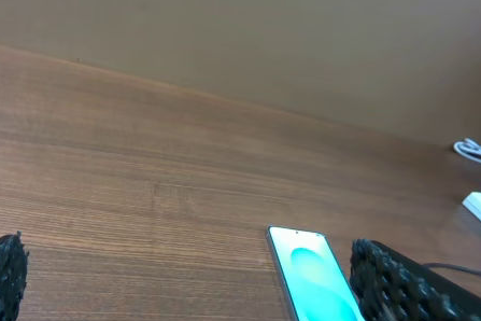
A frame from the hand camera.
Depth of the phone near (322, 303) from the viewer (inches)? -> 12.0
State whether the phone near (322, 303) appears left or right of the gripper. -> right
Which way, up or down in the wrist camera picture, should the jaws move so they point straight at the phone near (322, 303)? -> down
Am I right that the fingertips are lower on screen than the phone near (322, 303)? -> no
